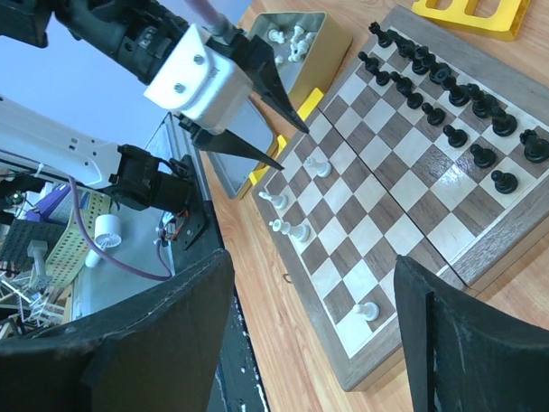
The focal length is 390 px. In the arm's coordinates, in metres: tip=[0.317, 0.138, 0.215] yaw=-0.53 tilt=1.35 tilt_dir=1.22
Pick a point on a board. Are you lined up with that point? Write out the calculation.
Board: pixel (479, 225)
Where the gripper would land if lowered straight down: (491, 319)
Error right in the picture ≈ 0.010 m, after correcting for the viewing angle (in raw pixels, the point is left of the landing spot)
Error up in the picture ≈ 0.066 m
Picture right, in the arm's axes = (cos(yaw), sin(yaw)) = (cos(-0.53), sin(-0.53)) = (0.863, -0.506)
Picture up, in the arm's axes = (-sin(yaw), cos(yaw)) = (0.506, 0.863)
Move = error right · picture right + error up · picture up = 0.010 · (0.863, -0.506) + 0.066 · (0.506, 0.863) = (0.042, 0.052) m
New position = tip + move = (0.317, 0.138) + (0.042, 0.052) = (0.359, 0.190) m
Distance to move = √(0.042² + 0.052²) = 0.067 m
Lined up (within 0.02 m)? 0.067 ≥ 0.02, so no
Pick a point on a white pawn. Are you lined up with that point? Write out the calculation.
White pawn: pixel (279, 201)
Where the gripper would land if lowered straight down: (491, 319)
Error right in the picture ≈ -0.211 m
Error up in the picture ≈ 0.153 m
Picture right, in the arm's axes = (cos(yaw), sin(yaw)) = (cos(-0.53), sin(-0.53)) = (0.863, -0.506)
Picture up, in the arm's axes = (-sin(yaw), cos(yaw)) = (0.506, 0.863)
Move = error right · picture right + error up · picture up = -0.211 · (0.863, -0.506) + 0.153 · (0.506, 0.863) = (-0.105, 0.239) m
New position = tip + move = (0.317, 0.138) + (-0.105, 0.239) = (0.212, 0.377) m
Distance to move = √((-0.105)² + 0.239²) = 0.261 m
Lined up (within 0.02 m)? 0.261 ≥ 0.02, so no
